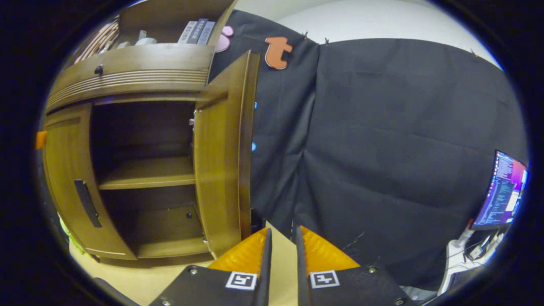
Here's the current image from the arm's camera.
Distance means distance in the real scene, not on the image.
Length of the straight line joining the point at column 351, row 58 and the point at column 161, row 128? roughly 113.3cm
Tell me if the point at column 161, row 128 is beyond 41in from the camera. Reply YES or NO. NO
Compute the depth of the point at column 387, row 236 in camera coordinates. roughly 56.7cm
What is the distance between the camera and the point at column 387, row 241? roughly 56.3cm
